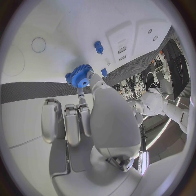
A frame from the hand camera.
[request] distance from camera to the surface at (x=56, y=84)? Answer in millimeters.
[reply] ~158 millimeters
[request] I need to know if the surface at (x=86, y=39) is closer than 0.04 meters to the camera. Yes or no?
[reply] No
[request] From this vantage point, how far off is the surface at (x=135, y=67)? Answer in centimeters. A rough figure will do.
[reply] ~29 centimeters
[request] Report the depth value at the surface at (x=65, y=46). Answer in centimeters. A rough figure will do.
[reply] ~7 centimeters
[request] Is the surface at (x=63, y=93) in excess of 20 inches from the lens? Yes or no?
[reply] No
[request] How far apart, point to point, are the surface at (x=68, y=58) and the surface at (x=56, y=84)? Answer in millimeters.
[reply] ~107 millimeters
